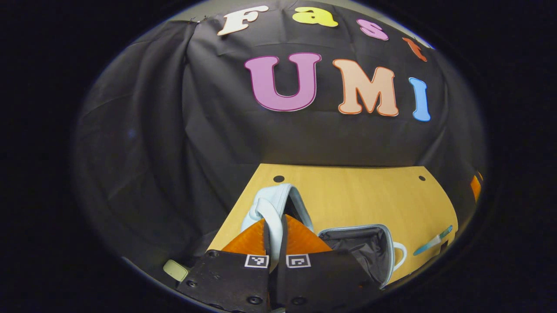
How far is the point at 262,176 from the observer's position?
0.67 metres

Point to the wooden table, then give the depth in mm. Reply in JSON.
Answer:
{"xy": [370, 199], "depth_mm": 454}

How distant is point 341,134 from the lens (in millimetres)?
589

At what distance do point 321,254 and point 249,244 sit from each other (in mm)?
53

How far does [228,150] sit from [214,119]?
0.696ft

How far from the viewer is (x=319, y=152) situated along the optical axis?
0.67 metres

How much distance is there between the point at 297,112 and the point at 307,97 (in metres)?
0.09

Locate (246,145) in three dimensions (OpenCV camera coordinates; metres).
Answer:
(-0.167, -0.080, 0.714)

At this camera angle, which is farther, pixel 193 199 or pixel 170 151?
pixel 193 199

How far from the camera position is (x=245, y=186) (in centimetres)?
85.9

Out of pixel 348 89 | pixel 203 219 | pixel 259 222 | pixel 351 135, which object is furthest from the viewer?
pixel 203 219

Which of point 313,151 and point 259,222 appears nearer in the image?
point 259,222

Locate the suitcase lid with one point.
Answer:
[278, 199]

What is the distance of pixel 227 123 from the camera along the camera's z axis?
0.65 m

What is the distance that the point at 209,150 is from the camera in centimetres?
70.2

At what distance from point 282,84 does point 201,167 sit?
0.64 meters

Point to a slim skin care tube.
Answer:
(432, 242)

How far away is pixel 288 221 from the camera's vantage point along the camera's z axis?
124mm

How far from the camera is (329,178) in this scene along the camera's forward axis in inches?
24.15

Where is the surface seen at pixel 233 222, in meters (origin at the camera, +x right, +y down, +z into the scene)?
(-0.153, 0.249, 0.421)
